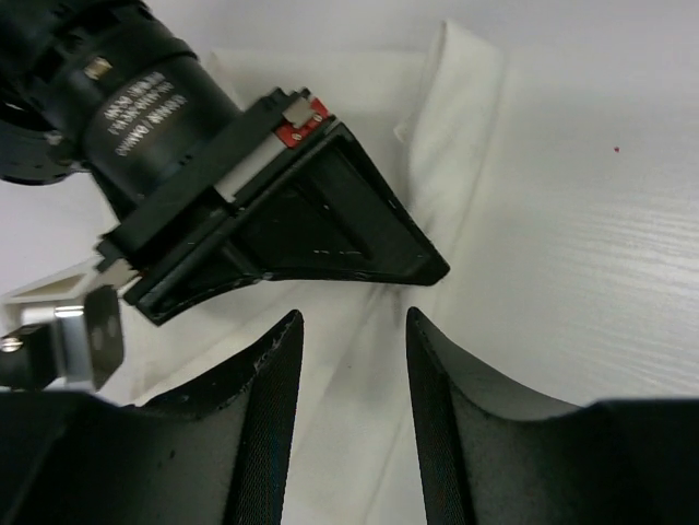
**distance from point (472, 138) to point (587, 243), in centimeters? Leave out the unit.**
7.3

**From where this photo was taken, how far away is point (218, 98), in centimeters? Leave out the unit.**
15.5

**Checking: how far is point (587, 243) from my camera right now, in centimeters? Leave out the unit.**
18.4

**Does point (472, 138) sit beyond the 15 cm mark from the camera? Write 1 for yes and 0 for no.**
1

